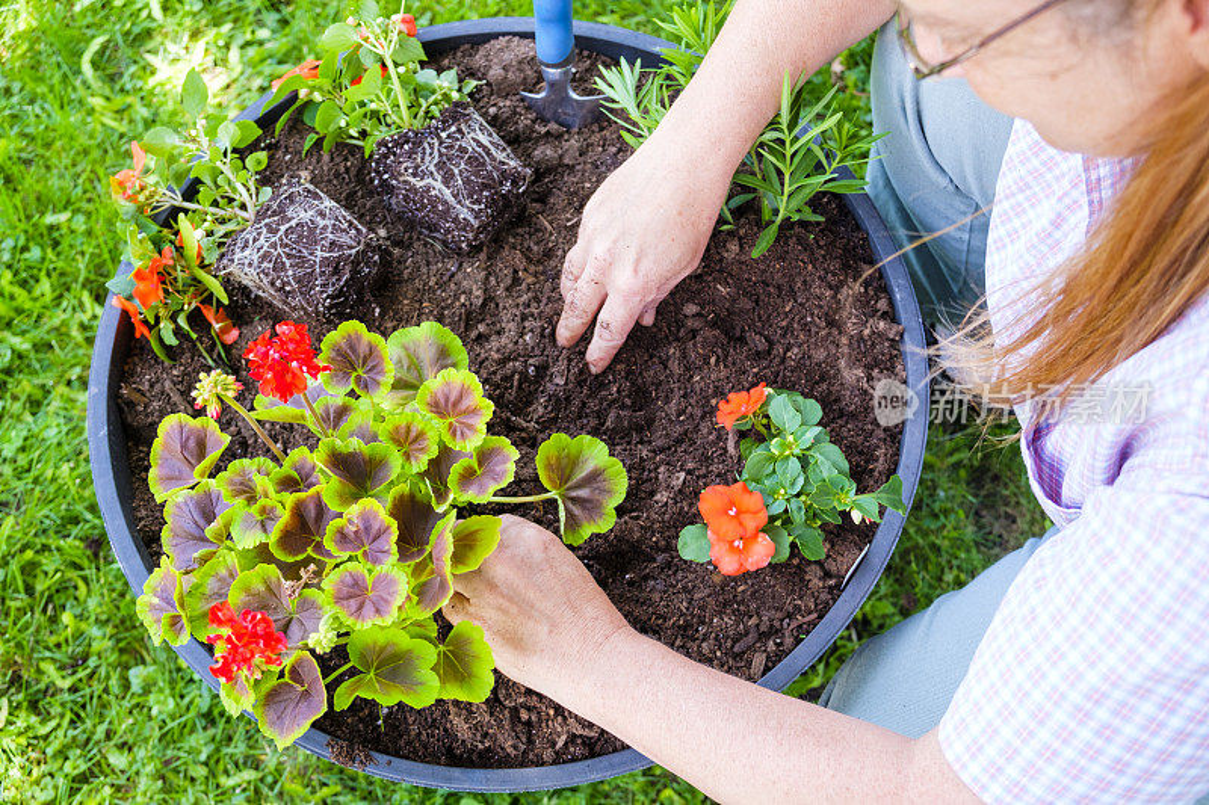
Does the geranium plant seen at (346, 521) have a width larger than 600 mm? True or false?
=> false
Distance, the black round planter seen at (572, 772) to the geranium plant seen at (346, 521)? Use millimetres.
=> ~249 mm
With the gripper opened to 300 mm, will the black round planter fit between the fingers? True or false?
=> false
Before I do anything, I need to know how wide the purple-edged leaf seen at (582, 484) is. Use millimetres.
=> ~72 mm
